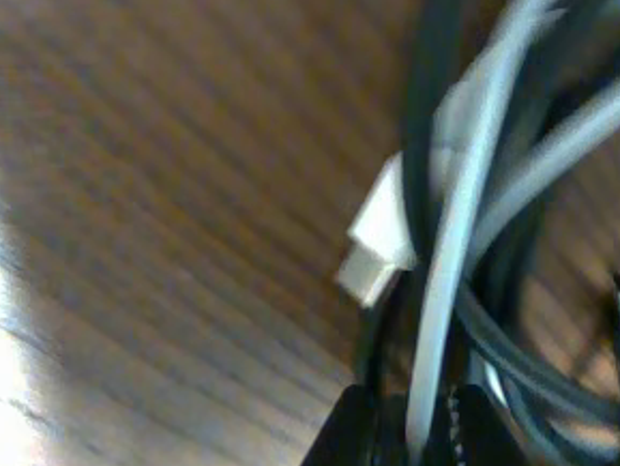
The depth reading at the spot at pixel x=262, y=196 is 89 millimetres.
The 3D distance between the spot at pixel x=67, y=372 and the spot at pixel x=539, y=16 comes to 75 millimetres.
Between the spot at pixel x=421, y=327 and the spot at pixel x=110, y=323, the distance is 40 millimetres.
